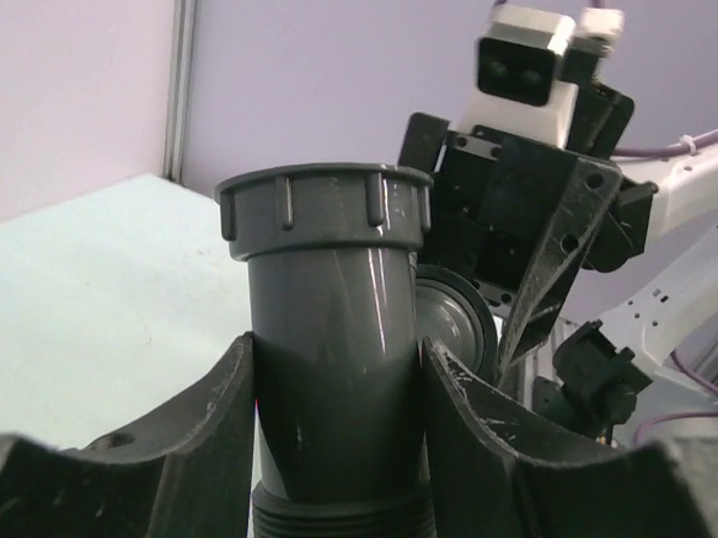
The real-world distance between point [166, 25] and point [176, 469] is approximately 901 mm.
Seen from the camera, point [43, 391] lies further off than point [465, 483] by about 356 mm.
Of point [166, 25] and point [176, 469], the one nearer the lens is point [176, 469].
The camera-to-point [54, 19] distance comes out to 607 mm.
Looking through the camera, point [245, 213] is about 135 mm away.
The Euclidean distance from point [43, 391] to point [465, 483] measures 478 mm.
